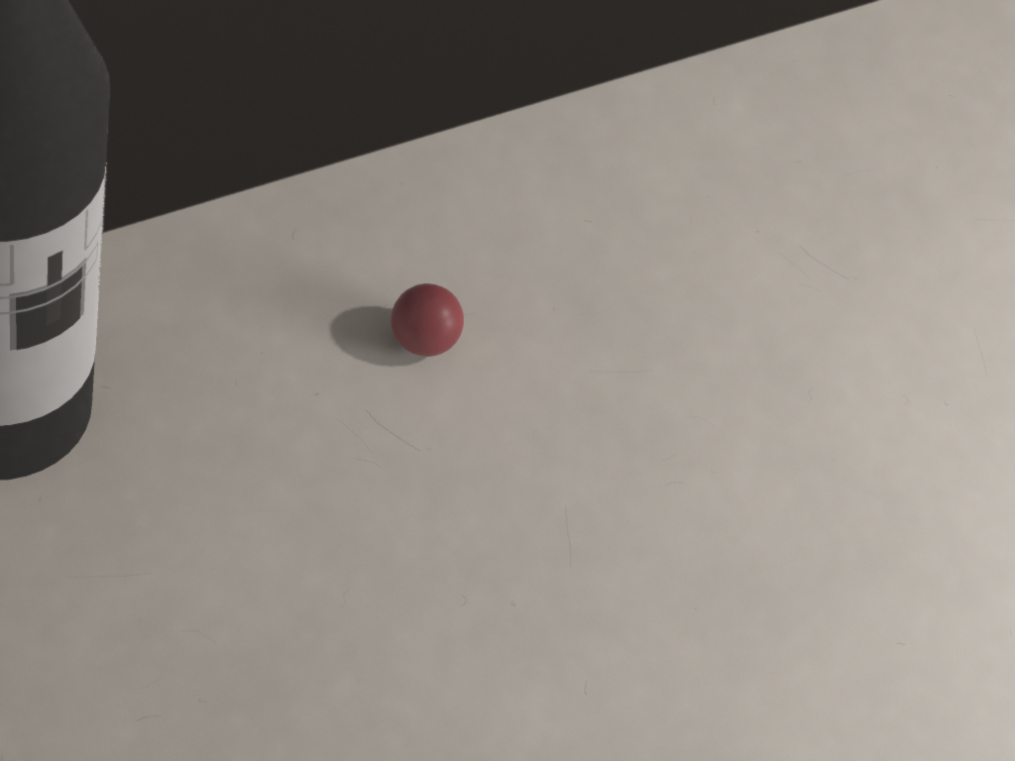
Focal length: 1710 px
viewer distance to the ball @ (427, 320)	29.0 inches
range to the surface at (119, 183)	48.9 inches
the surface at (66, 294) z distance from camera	23.7 inches
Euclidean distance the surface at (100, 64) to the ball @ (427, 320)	8.6 inches
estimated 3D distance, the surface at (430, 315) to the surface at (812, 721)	9.2 inches
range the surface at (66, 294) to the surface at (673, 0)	37.2 inches
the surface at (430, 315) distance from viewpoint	29.0 inches
